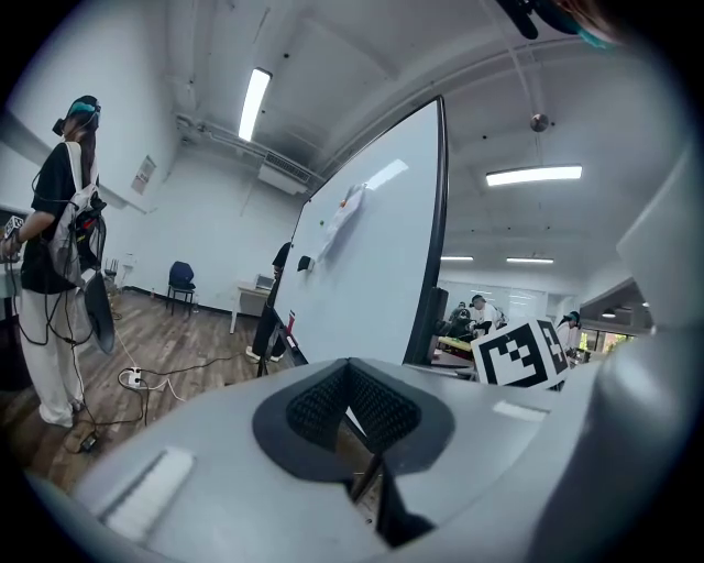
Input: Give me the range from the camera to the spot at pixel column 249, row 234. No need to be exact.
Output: roughly 10 feet
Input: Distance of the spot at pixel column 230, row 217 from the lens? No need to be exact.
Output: roughly 9 feet
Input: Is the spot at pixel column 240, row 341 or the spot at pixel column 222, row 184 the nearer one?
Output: the spot at pixel column 240, row 341
